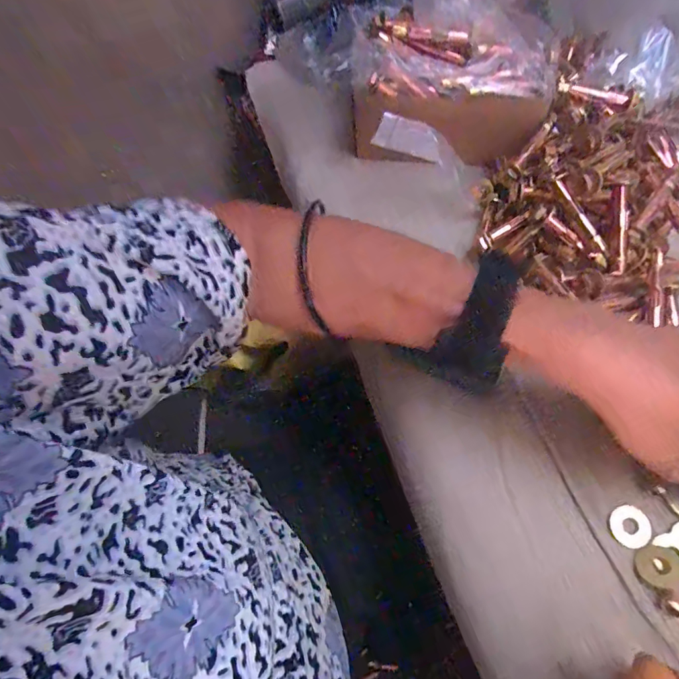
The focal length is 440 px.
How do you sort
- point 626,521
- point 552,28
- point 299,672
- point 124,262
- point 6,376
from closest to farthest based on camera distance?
point 6,376 < point 124,262 < point 626,521 < point 299,672 < point 552,28

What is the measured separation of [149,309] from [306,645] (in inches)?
9.14

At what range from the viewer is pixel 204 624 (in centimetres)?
20.6

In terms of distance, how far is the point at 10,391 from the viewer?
0.523ft

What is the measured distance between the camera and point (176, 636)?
0.196 meters

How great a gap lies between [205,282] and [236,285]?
19mm

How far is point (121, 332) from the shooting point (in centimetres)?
18.2

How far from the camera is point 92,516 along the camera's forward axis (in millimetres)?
190

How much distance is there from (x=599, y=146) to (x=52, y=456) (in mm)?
376

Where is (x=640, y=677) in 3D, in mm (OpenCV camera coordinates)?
(119, 133, 166)

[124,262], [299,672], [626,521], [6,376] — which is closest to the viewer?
[6,376]

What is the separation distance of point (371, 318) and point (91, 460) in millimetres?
141

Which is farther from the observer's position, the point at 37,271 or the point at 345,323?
the point at 345,323

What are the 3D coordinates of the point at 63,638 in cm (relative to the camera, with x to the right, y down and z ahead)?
(-9.9, 10.7, 16.2)

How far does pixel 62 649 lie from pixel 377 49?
15.32 inches

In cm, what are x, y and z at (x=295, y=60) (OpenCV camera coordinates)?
(-4.0, -26.0, 41.2)

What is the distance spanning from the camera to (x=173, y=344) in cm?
20.6

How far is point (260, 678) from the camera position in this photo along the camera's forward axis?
22.2cm

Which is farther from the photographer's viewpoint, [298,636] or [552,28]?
[552,28]

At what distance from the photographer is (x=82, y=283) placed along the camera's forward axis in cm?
16.7

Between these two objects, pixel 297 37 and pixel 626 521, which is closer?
pixel 626 521

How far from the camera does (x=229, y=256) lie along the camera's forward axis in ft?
0.700
